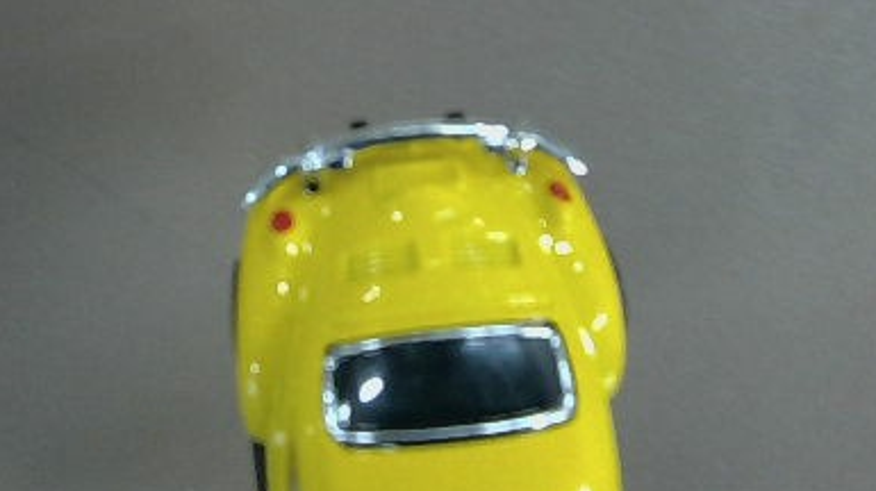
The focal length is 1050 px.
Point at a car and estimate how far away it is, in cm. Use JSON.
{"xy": [431, 305], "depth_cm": 10.5}
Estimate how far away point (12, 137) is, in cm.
23.8
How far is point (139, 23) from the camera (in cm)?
23.8
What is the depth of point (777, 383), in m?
0.267
